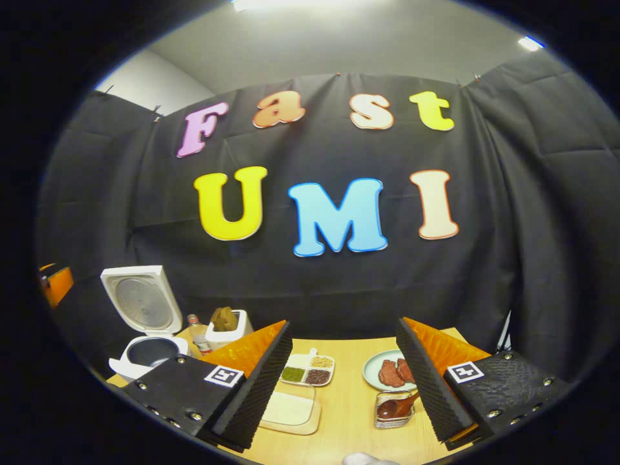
Prompt: Give me the depth of pixel (480,185). (in centimeters)
Response: around 63.3 centimetres

Prompt: Give me the depth of pixel (392,239). (in centimeters)
Response: around 70.2 centimetres

Prompt: Give me the depth of pixel (258,128). (in centimeters)
Response: around 78.2 centimetres

Prompt: Give me the depth of pixel (301,361). (in centimeters)
Response: around 52.3 centimetres

Prompt: Give me the depth of pixel (193,196). (in centimeters)
Response: around 80.8 centimetres

Prompt: Give me the depth of pixel (383,314). (in centimeters)
Response: around 69.7 centimetres

